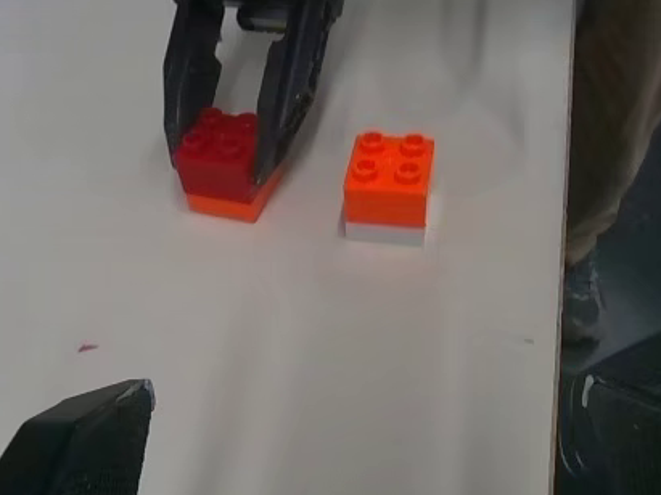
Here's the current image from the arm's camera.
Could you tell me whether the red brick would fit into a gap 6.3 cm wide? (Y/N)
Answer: Y.
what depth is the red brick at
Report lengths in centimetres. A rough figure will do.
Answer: Roughly 24 cm.
